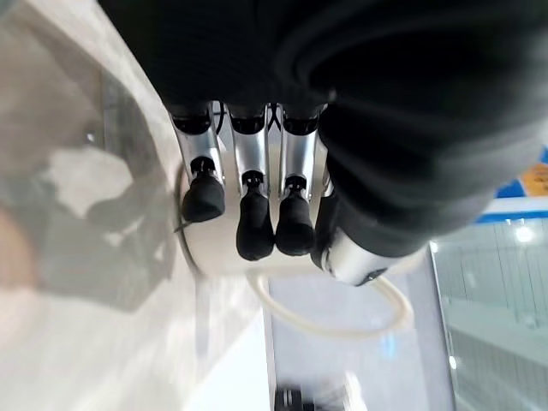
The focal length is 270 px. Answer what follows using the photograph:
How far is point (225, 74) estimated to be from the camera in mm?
63

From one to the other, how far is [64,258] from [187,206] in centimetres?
6.0

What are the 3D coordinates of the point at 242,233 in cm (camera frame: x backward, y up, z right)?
(-13.6, -0.6, -1.9)

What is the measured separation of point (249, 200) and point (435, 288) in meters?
0.569

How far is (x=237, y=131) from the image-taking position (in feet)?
0.445

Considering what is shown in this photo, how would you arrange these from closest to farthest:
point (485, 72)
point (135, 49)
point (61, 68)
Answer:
point (485, 72), point (135, 49), point (61, 68)

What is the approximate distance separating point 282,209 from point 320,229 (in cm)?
3.0

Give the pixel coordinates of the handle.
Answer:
(342,331)

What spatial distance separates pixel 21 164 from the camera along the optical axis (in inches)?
2.70

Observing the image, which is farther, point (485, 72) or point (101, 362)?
point (101, 362)

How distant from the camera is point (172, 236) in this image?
0.486 ft

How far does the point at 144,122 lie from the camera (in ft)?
0.429

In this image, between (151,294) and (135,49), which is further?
(151,294)

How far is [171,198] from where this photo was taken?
151 mm

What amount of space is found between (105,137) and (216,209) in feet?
0.180

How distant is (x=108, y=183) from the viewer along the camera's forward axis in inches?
3.96

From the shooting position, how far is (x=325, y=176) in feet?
0.465

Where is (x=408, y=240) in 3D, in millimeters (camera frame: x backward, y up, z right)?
(-77, -5, 37)
